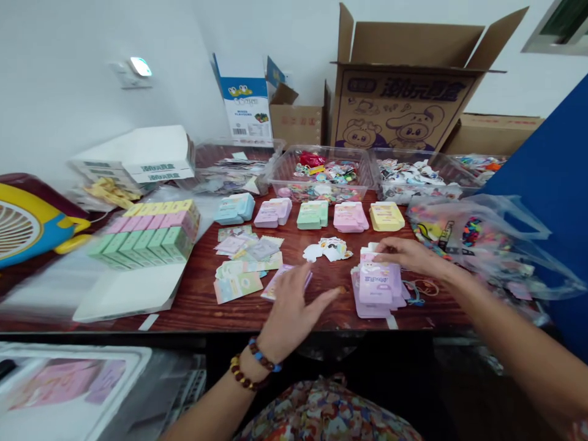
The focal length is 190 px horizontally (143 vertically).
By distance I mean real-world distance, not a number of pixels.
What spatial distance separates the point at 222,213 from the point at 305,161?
525mm

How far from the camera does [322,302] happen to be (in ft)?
0.882

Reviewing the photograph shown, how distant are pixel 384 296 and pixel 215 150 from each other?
39.66 inches

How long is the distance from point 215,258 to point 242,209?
188 mm

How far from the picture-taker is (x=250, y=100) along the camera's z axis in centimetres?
96.0

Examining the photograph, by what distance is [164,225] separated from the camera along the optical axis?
496mm

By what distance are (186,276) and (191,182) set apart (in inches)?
17.74

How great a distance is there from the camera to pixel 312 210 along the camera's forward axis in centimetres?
58.6

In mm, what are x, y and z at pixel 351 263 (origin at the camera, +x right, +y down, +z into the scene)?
(144, 143, 460)

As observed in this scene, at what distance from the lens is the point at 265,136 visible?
1063 mm

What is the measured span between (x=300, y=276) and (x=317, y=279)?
0.163m

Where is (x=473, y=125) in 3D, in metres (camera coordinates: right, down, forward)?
(0.832, -0.589, 0.764)

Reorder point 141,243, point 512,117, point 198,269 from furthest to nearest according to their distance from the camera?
point 512,117, point 198,269, point 141,243

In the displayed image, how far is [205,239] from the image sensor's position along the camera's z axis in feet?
1.888

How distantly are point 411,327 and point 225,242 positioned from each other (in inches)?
19.56

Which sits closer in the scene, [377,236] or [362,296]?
[362,296]

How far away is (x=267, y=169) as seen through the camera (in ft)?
2.200

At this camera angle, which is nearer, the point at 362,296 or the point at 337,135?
the point at 362,296

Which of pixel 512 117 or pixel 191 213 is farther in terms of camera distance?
pixel 512 117

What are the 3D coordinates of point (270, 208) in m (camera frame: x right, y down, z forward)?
(-0.069, -0.049, 0.610)

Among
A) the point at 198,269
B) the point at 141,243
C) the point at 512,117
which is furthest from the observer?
the point at 512,117

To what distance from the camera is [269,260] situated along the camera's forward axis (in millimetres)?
486

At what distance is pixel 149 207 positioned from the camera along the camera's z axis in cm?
56.0
